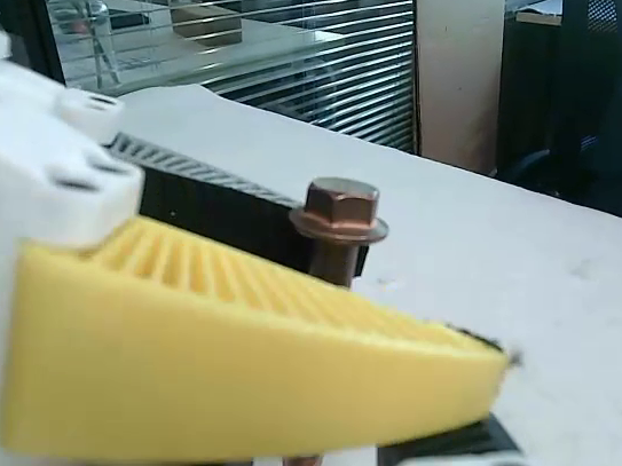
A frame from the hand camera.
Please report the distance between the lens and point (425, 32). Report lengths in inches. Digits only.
56.9
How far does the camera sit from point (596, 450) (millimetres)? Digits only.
242
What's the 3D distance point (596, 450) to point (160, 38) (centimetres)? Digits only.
103.4
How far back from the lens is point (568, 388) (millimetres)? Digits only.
274
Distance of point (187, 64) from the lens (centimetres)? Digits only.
109.4
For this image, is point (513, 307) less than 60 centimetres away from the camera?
yep
